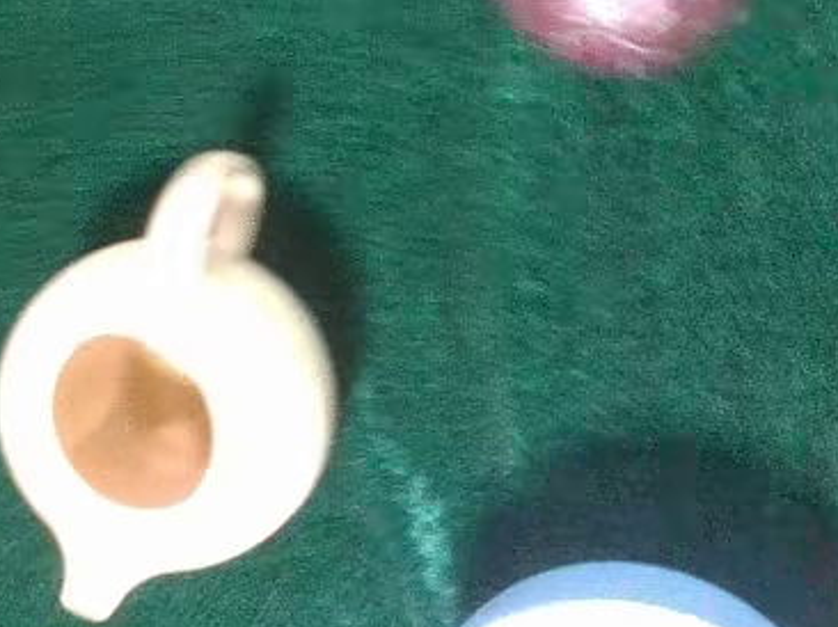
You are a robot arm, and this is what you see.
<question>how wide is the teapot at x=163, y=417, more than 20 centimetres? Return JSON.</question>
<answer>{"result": false}</answer>
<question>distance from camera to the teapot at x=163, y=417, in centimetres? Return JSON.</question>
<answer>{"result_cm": 36.2}</answer>
